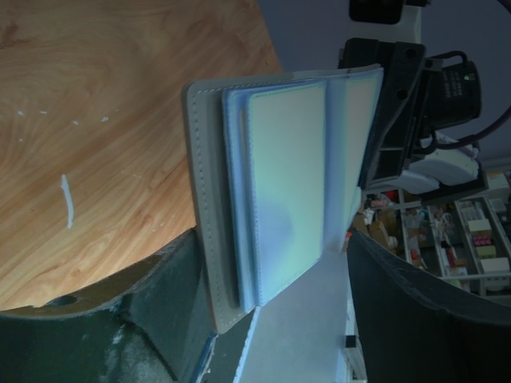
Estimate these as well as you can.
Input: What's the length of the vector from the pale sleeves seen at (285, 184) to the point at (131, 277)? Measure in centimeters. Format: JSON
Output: {"answer_cm": 7.8}
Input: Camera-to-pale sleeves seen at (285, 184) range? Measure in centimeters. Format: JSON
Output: {"answer_cm": 15.0}
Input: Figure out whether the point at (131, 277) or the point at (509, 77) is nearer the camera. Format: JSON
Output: {"answer": "point at (131, 277)"}
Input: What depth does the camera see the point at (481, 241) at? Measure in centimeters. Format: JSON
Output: {"answer_cm": 418.8}
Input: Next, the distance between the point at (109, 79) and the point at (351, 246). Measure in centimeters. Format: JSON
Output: {"answer_cm": 23.1}
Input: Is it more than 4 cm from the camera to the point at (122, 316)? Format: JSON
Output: {"answer": true}
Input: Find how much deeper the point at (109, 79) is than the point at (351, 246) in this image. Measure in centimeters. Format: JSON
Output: {"answer_cm": 13.7}
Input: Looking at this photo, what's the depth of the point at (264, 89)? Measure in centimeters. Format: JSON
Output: {"answer_cm": 12.9}
